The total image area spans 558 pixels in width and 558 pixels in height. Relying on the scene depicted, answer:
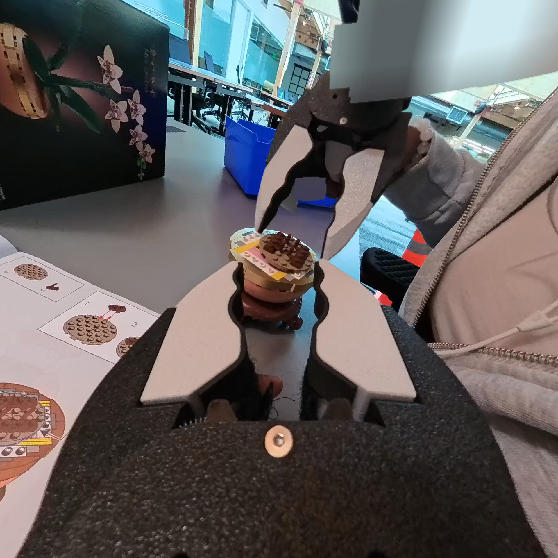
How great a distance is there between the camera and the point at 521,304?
5.60 inches

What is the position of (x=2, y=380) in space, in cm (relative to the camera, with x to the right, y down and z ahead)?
(-15.1, 5.5, 12.8)

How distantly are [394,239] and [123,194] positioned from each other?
2975 millimetres

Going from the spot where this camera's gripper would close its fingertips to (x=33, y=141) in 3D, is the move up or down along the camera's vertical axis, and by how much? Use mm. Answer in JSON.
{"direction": "up", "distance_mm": 122}

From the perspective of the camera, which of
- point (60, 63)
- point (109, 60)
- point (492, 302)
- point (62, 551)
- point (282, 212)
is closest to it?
point (62, 551)

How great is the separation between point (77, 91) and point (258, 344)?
12.26 inches

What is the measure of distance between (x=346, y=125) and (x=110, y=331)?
0.233 metres

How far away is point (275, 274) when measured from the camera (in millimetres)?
175

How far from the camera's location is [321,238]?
1.363ft

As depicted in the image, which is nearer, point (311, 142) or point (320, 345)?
point (320, 345)

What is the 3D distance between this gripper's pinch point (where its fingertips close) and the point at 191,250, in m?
0.164

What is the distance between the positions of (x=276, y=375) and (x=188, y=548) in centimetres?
15.0

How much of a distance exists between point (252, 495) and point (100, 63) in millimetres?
379

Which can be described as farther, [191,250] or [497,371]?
[191,250]

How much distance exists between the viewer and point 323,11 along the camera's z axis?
4587mm

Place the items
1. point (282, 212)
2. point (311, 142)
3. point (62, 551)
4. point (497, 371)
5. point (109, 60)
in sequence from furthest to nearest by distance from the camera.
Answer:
point (282, 212) → point (109, 60) → point (311, 142) → point (497, 371) → point (62, 551)

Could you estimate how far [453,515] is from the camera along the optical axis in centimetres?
4.0

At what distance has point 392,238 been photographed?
2781 millimetres

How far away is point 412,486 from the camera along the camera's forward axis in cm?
4.3

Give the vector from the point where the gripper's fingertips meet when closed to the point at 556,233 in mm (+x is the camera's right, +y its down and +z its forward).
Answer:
(171, -19, 0)

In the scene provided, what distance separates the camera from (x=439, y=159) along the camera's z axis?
231 mm

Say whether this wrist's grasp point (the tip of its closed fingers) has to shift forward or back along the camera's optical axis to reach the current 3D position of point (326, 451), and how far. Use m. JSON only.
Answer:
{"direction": "back", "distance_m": 0.096}

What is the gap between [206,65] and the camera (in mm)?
3853

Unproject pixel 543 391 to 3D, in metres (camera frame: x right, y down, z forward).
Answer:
(0.121, 0.052, 0.108)

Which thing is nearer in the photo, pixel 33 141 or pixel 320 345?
pixel 320 345

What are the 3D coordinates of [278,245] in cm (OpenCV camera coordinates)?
(-0.1, -2.8, 19.3)
